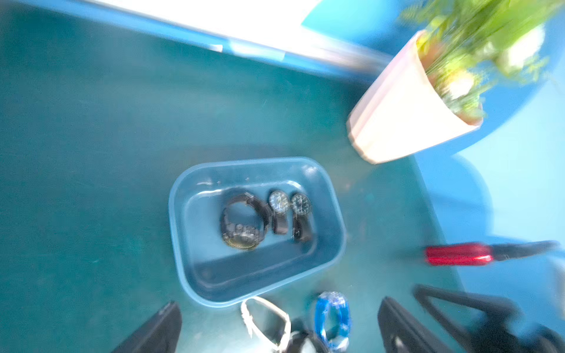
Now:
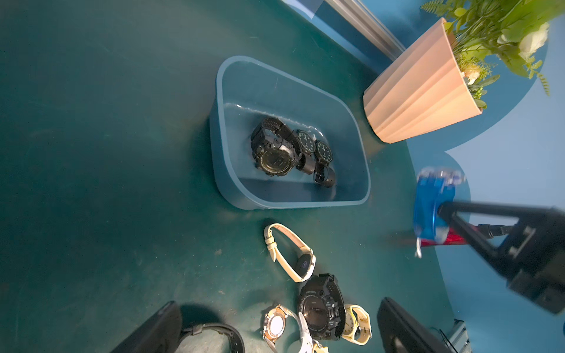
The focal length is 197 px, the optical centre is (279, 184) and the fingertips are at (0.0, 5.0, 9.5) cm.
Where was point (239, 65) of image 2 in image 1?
[192, 175]
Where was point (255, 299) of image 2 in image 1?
out of view
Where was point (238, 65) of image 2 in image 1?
[191, 175]
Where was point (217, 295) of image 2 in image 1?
out of view
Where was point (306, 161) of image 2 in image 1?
[278, 224]
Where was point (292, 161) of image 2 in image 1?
[261, 232]
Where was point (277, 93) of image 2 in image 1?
[239, 174]
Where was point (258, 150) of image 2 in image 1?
[223, 236]
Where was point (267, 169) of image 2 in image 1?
[239, 246]
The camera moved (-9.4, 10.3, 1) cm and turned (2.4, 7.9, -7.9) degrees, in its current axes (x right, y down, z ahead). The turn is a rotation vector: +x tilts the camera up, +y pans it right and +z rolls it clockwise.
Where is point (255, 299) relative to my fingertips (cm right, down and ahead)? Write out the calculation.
Same point in image 1: out of view, so can't triangulate
Depth by eye ≈ 22.8 cm
Right of the camera ≈ -2.7 cm
Down from the camera ≈ 12.4 cm
From the fingertips = (right, down, depth) - fingertips = (-2.7, 12.4, 22.8) - (0.0, 5.0, 9.5) = (-2.7, 7.4, 13.3) cm
Between the fingers? no
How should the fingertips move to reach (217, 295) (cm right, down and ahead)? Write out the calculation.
Same point in image 1: out of view, so can't triangulate
Depth by eye ≈ 20.6 cm
Right of the camera ≈ -6.4 cm
Down from the camera ≈ 10.8 cm
From the fingertips = (right, down, depth) - fingertips = (-6.4, 10.8, 20.6) - (0.0, 5.0, 9.5) = (-6.4, 5.8, 11.1) cm
Between the fingers? no
